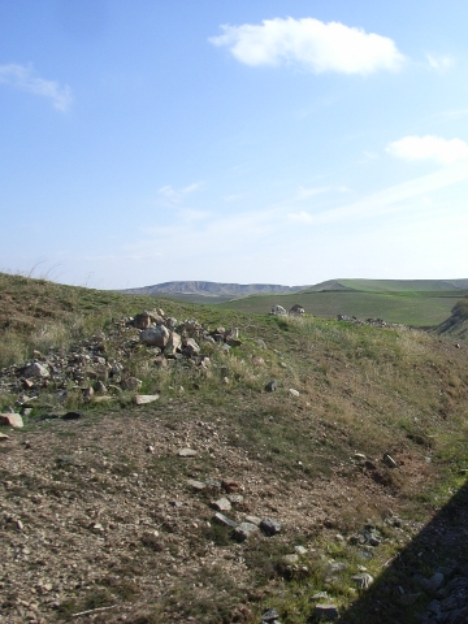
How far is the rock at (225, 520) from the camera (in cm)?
664.5
